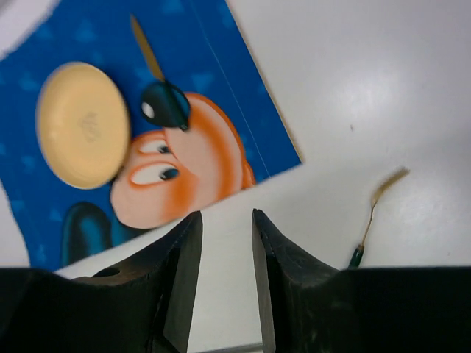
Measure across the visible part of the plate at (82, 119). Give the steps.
Physical size ≈ 20.3 cm
Edges: (83, 62), (83, 188)
Apparent size = 188 - 62 = 126 px
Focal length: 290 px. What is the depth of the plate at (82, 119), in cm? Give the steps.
Distance = focal length · physical size / apparent size = 290 · 20.3 / 126 = 46.7 cm
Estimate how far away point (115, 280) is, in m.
0.064
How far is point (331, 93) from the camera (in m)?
0.353
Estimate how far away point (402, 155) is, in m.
0.336
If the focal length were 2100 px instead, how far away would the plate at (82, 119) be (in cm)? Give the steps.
Distance = focal length · physical size / apparent size = 2100 · 20.3 / 126 = 338.3 cm
